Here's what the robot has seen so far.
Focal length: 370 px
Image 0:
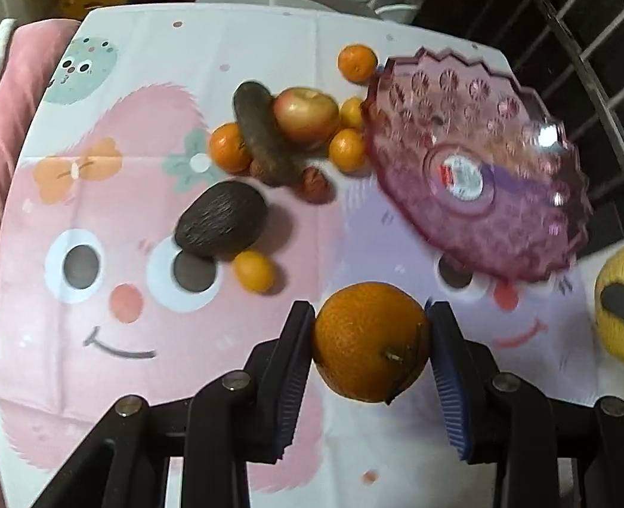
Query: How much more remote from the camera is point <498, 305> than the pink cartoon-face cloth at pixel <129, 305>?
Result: 5.3 centimetres.
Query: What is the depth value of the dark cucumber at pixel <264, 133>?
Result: 29.2 centimetres.
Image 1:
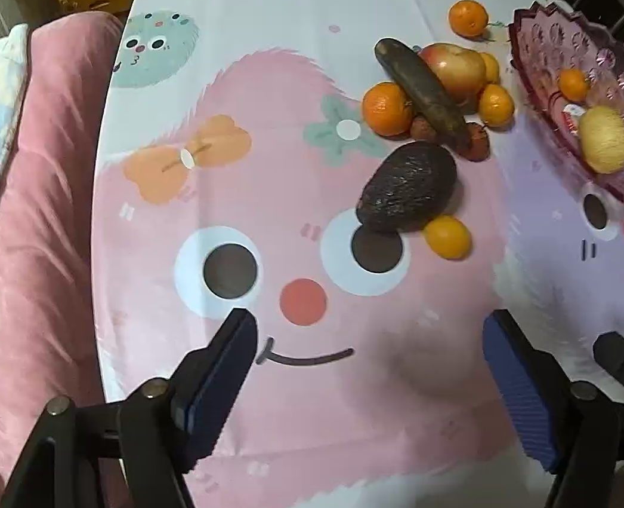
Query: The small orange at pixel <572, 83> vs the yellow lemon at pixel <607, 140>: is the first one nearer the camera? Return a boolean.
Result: False
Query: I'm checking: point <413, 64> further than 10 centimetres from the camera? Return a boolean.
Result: True
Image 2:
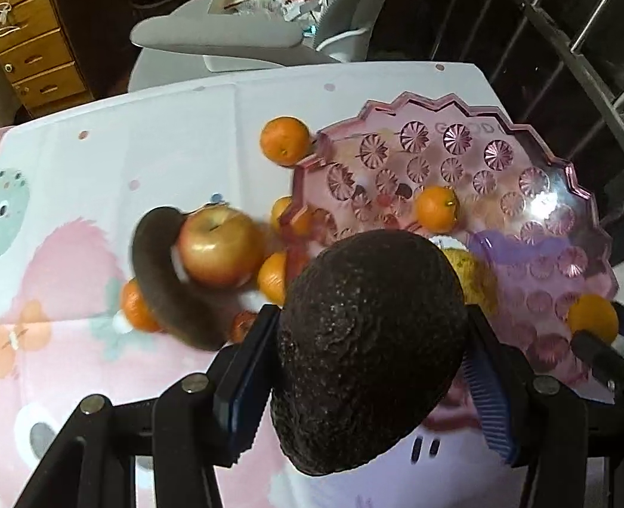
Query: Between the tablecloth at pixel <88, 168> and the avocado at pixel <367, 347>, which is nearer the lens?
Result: The avocado.
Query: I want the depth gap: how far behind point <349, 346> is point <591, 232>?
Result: 17.4 centimetres.
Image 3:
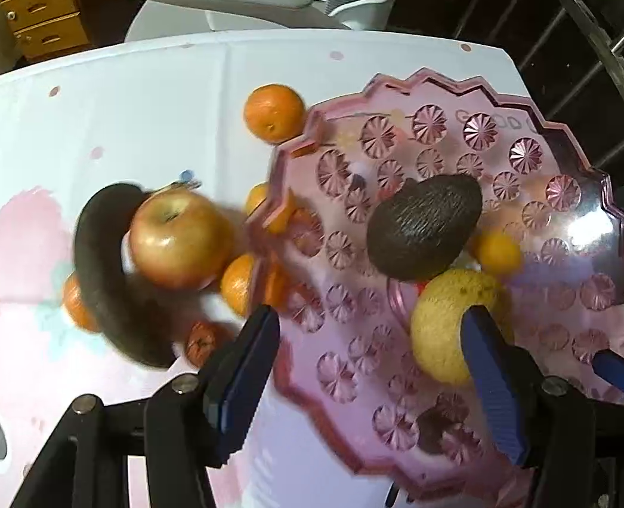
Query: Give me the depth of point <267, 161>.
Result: 27.4 centimetres.
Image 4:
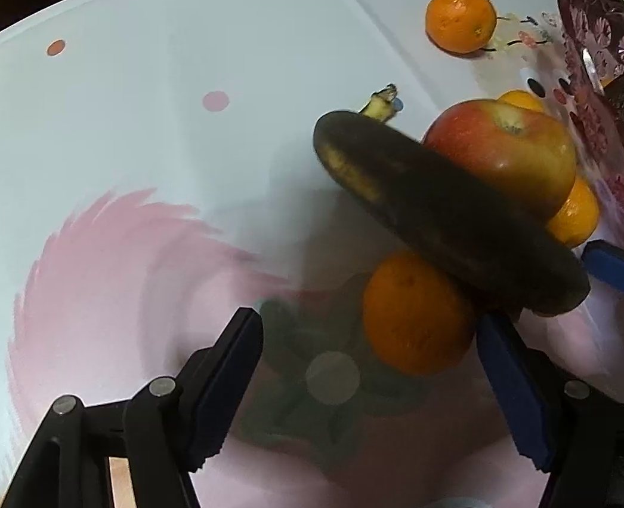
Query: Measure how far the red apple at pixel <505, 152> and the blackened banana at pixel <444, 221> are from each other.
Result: 4.5 centimetres.
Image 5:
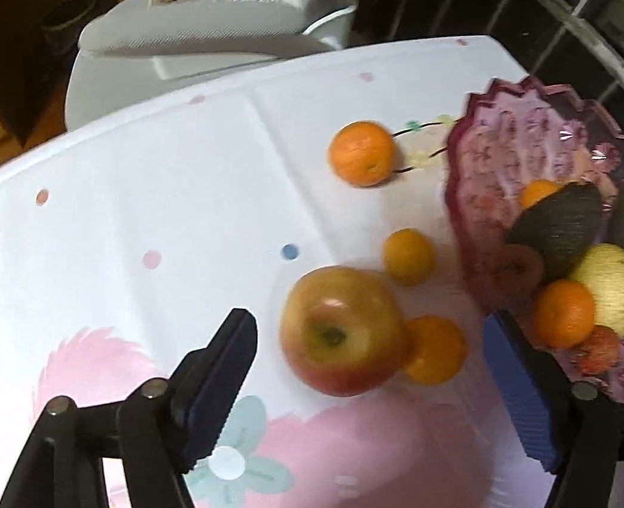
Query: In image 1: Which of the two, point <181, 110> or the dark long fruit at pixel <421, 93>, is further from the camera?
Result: Point <181, 110>.
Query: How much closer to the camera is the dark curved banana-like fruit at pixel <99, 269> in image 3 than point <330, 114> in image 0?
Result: 13.8 centimetres.
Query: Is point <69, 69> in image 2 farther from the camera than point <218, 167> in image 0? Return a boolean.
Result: True
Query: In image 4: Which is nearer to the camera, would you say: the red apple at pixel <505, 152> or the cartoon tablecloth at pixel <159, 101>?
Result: The red apple.
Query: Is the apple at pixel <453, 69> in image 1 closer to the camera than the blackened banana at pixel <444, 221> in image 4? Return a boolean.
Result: False
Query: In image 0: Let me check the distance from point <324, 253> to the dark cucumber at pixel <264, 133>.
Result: 11.8 centimetres.
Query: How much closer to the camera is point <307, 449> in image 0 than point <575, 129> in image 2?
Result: 13.7 centimetres.
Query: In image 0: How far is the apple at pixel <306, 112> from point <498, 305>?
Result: 27.1 centimetres.
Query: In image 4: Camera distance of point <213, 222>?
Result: 14.3 centimetres.
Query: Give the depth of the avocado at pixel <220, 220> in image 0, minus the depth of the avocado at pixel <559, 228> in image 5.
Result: 8.5 centimetres.
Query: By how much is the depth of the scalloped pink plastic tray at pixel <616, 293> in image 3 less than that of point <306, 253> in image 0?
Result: 12.5 centimetres.
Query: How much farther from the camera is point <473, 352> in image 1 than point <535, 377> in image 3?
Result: 18.6 centimetres.
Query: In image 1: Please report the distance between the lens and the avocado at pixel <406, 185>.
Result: 24.0 centimetres.
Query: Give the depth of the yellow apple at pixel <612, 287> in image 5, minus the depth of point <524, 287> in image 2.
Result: -10.6 centimetres.
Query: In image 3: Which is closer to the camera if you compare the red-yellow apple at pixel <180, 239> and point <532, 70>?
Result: The red-yellow apple at pixel <180, 239>.
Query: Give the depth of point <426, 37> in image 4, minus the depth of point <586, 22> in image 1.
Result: -9.5 centimetres.
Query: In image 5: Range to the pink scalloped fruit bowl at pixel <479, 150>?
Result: 22.3 centimetres.
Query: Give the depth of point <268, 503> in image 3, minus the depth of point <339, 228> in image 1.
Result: -7.8 centimetres.
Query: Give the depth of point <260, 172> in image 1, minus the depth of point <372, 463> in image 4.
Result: 15.9 centimetres.
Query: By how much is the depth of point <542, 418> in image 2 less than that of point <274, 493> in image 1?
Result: 16.6 centimetres.
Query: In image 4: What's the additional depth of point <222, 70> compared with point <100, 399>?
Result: 4.5 centimetres.
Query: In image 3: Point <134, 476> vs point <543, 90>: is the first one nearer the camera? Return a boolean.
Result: True
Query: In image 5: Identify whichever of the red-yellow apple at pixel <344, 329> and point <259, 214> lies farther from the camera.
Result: Point <259, 214>.
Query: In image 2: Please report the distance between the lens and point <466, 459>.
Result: 24.6 centimetres.
